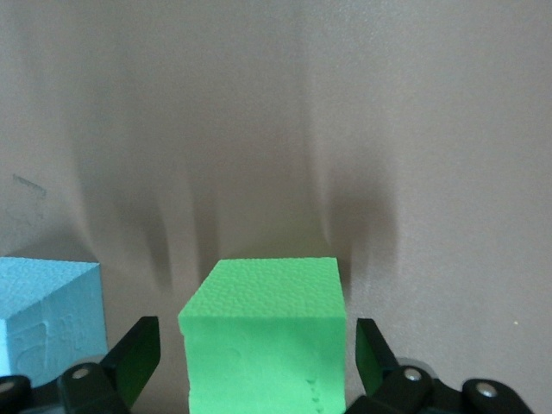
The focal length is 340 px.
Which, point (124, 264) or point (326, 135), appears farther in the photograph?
point (124, 264)

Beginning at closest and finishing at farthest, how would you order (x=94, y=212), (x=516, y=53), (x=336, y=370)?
(x=336, y=370), (x=516, y=53), (x=94, y=212)

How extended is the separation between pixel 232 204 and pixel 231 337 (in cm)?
7.1

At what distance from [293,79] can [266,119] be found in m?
0.022

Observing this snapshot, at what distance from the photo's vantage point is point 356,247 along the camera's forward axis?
0.544 feet

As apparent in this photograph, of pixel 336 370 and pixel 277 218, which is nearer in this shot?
pixel 336 370

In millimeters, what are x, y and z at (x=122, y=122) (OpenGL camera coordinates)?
(-77, 44, -165)

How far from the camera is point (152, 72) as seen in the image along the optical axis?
0.159m

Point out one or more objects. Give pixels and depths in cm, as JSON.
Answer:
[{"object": "green block", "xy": [262, 332], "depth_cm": 11.3}]

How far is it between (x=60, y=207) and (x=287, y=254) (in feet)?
0.406

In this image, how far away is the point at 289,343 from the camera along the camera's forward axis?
0.370ft

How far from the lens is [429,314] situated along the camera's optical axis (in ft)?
0.554

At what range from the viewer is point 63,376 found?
0.340ft

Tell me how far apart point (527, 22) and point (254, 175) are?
0.134m

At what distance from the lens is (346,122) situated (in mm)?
154

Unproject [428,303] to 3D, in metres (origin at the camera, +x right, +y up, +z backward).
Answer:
(0.075, -0.047, -0.168)

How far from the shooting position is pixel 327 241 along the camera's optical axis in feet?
0.547

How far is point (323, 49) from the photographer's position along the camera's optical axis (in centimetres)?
14.9
